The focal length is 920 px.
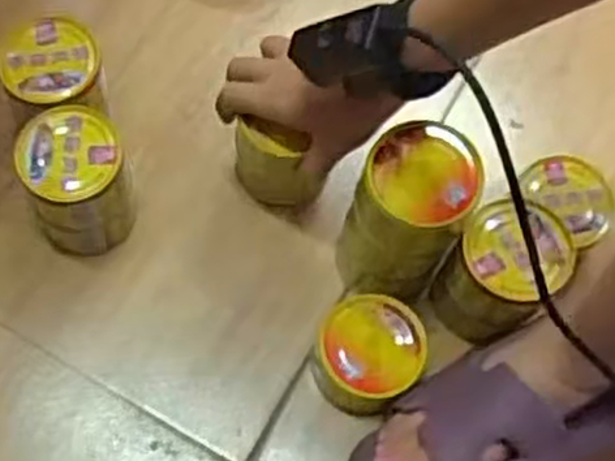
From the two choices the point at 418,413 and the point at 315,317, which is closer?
the point at 418,413

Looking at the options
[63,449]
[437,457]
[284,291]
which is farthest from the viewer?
[284,291]

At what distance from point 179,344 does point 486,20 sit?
0.332 m

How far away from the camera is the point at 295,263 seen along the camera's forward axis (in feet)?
2.314

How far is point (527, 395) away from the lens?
58.4cm

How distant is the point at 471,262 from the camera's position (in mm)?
602

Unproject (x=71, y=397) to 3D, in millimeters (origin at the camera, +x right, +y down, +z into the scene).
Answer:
(-169, 120, 648)

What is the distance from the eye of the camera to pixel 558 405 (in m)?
0.587

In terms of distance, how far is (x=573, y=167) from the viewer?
0.682 metres

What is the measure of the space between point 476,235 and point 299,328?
6.14 inches

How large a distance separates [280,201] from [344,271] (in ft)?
0.242

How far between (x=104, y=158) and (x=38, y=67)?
0.087m

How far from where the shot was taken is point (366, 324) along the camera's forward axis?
636mm

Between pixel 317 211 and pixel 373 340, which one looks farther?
pixel 317 211

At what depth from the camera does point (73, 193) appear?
60.5cm

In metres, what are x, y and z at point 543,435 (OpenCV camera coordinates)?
(0.145, 0.127, 0.582)

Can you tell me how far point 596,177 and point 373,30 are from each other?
10.63 inches

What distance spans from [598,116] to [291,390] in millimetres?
323

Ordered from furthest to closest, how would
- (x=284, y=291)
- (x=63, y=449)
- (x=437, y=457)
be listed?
1. (x=284, y=291)
2. (x=63, y=449)
3. (x=437, y=457)

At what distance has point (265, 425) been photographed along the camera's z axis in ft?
2.144

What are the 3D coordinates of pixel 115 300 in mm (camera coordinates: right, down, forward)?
(-143, 52, 677)

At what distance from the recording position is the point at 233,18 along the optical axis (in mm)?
782
